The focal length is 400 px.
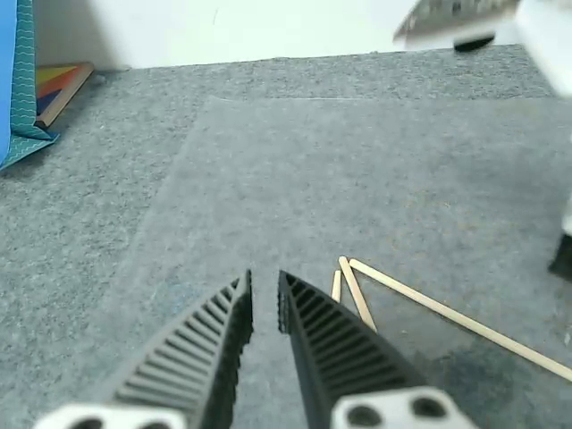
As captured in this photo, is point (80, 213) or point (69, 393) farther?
point (80, 213)

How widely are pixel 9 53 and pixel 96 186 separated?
139 mm

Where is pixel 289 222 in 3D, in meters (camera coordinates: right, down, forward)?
(0.004, 0.006, 0.305)

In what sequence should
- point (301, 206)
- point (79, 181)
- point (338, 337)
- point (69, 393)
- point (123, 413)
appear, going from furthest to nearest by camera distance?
point (79, 181)
point (301, 206)
point (69, 393)
point (338, 337)
point (123, 413)

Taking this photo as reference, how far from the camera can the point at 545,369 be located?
0.217 m

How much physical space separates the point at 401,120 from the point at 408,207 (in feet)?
0.342

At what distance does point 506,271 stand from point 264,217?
6.62 inches

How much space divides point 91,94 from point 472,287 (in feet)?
1.435

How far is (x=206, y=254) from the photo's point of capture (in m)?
0.294

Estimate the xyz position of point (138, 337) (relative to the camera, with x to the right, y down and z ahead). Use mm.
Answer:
(-93, 78, 258)

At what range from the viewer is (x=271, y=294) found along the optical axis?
267 millimetres

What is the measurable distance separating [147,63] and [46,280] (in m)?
0.297

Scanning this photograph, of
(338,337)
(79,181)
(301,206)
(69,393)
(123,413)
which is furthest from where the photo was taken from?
(79,181)

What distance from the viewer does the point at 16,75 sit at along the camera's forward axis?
0.359 meters

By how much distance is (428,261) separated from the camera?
10.58 inches

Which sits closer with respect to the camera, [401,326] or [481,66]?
[401,326]

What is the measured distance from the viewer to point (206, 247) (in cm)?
29.9

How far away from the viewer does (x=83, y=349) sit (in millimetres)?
257

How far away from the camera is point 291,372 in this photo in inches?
9.18

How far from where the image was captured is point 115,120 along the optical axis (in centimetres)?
42.2

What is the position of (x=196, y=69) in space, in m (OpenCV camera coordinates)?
(-0.102, -0.169, 0.470)

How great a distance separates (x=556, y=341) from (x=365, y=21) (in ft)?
1.136
